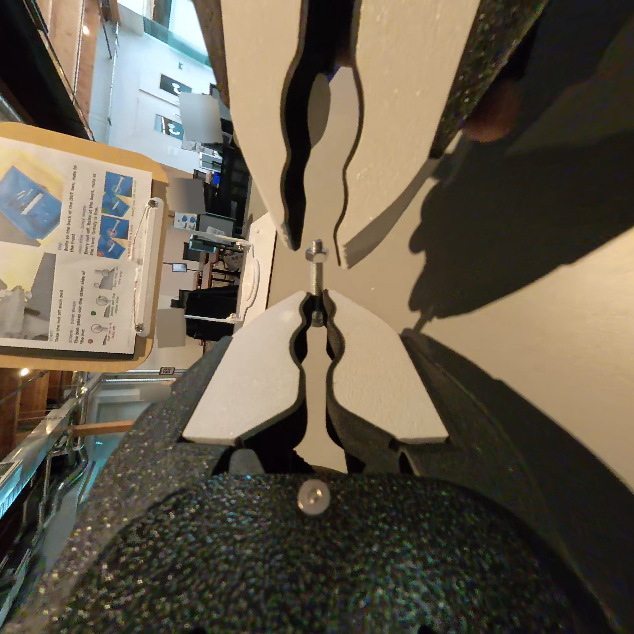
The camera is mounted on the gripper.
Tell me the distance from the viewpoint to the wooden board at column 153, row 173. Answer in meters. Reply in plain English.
The wooden board at column 153, row 173 has a depth from the camera of 0.414 meters.
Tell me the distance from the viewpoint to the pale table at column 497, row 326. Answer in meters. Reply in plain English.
The pale table at column 497, row 326 has a depth from the camera of 0.123 meters.
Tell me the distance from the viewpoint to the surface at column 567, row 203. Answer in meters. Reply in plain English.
The surface at column 567, row 203 has a depth from the camera of 0.106 meters.
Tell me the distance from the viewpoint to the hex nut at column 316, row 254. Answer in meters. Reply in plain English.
The hex nut at column 316, row 254 has a depth from the camera of 0.117 meters.
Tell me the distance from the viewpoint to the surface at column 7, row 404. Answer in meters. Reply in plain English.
The surface at column 7, row 404 has a depth from the camera of 4.110 meters.
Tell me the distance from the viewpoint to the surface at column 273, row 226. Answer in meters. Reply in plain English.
The surface at column 273, row 226 has a depth from the camera of 0.398 meters.
